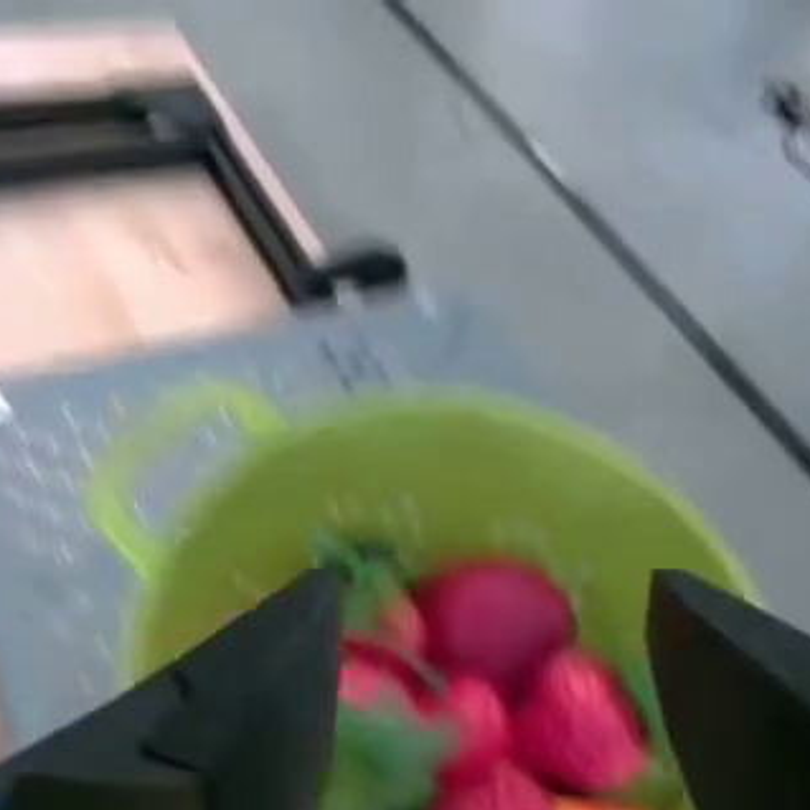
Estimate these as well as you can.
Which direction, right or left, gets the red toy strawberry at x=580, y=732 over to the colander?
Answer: Left
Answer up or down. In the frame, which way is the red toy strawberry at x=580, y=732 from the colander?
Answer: Down
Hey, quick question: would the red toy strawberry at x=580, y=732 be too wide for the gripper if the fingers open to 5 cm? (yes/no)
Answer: No
